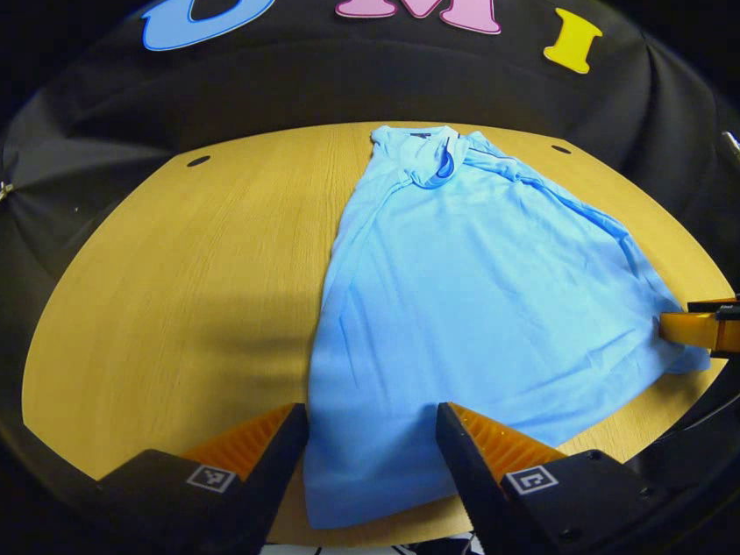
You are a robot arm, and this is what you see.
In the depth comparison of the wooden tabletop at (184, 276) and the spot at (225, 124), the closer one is the wooden tabletop at (184, 276).
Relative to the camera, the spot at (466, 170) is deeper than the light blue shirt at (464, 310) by 6 inches.
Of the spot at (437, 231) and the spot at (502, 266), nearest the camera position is the spot at (502, 266).
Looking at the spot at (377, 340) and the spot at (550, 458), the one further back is the spot at (377, 340).
